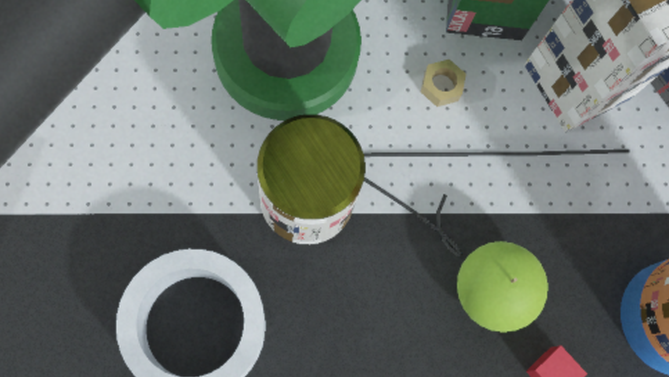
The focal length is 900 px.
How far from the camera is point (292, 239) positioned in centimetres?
68.7

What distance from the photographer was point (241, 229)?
0.705 metres

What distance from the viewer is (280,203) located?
60.0 centimetres

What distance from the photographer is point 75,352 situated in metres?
0.678

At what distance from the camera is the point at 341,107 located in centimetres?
73.2

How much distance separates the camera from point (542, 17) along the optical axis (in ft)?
2.493
